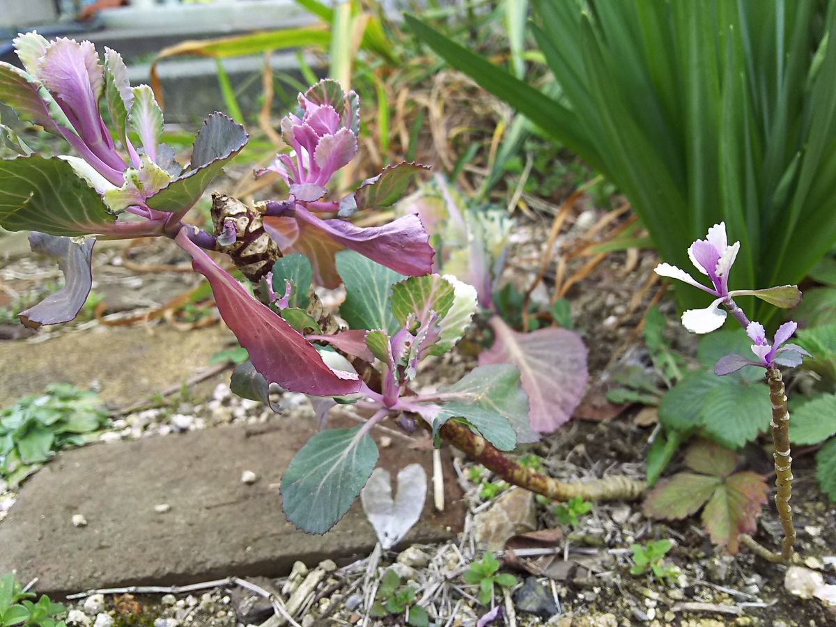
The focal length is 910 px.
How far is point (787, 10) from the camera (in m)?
0.620
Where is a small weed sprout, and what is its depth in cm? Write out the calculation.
Position in the image: (488, 577)
Endpoints: (469, 566), (513, 586)
Size in the image = sqrt((513 - 469)^2 + (586 - 566)^2) = 48 px
Physical size: about 3.0 cm
Depth = focal length * physical size / size in the image = 910 * 3.0 / 48 = 56.9 cm
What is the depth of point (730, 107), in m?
0.567
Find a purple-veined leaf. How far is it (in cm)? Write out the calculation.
Position in the image: (268, 334)
Endpoints: (176, 241), (343, 394)
Size in the image = sqrt((343 - 176)^2 + (394 - 241)^2) = 226 px
Physical size: about 10.9 cm
Depth = focal length * physical size / size in the image = 910 * 10.9 / 226 = 43.9 cm
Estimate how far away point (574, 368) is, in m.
0.659
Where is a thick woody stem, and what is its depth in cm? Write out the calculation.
Position in the image: (373, 379)
Endpoints: (212, 214), (634, 499)
Size in the image = sqrt((634 - 212)^2 + (499 - 214)^2) = 509 px
Physical size: about 29.9 cm
Depth = focal length * physical size / size in the image = 910 * 29.9 / 509 = 53.5 cm
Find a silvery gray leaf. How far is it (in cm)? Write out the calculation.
Position in the image: (396, 508)
Endpoints: (380, 545), (409, 464)
Size in the image = sqrt((409 - 380)^2 + (545 - 464)^2) = 86 px
Physical size: about 5.9 cm
Depth = focal length * physical size / size in the image = 910 * 5.9 / 86 = 62.4 cm
